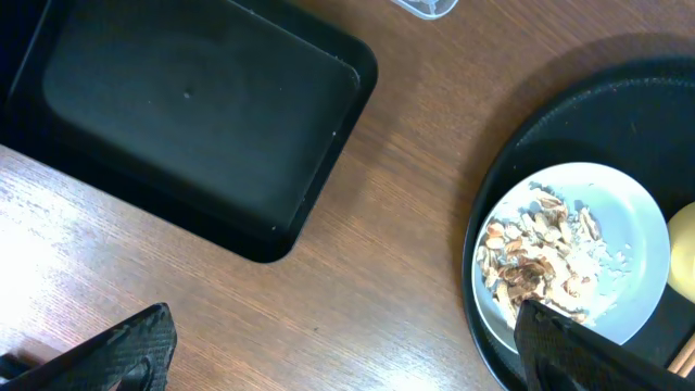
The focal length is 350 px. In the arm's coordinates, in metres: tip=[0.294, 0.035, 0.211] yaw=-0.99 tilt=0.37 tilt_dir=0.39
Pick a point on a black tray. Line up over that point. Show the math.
Black tray: at (616, 123)
Where the gripper would land: (329, 210)
Error right in the picture: about 0.267 m
Error up in the picture: about 0.082 m
Picture right, in the arm's axes = (cos(yaw), sin(yaw)) = (cos(-0.99), sin(-0.99)) = (0.549, -0.836)
Picture up, in the arm's axes = (-sin(yaw), cos(yaw)) = (0.836, 0.549)
Move = error right * picture right + error up * picture up = 0.267 * (0.549, -0.836) + 0.082 * (0.836, 0.549) = (0.215, -0.178) m
New position = tip + move = (0.294, 0.035) + (0.215, -0.178) = (0.509, -0.143) m
Length of the move = sqrt(0.215^2 + (-0.178)^2) = 0.279 m
Lined up before moving (within 0.02 m)? 0.279 >= 0.02, so no
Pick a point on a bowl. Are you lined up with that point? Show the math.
Bowl: at (590, 185)
Where the gripper would land: (329, 210)
Error right in the picture: about 0.240 m
Error up in the picture: about 0.024 m
Picture right, in the arm's axes = (cos(yaw), sin(yaw)) = (cos(-0.99), sin(-0.99)) = (0.549, -0.836)
Picture up, in the arm's axes = (-sin(yaw), cos(yaw)) = (0.836, 0.549)
Move = error right * picture right + error up * picture up = 0.240 * (0.549, -0.836) + 0.024 * (0.836, 0.549) = (0.152, -0.187) m
New position = tip + move = (0.294, 0.035) + (0.152, -0.187) = (0.446, -0.152) m
Length of the move = sqrt(0.152^2 + (-0.187)^2) = 0.241 m
Lined up (within 0.02 m)? 0.241 >= 0.02, so no
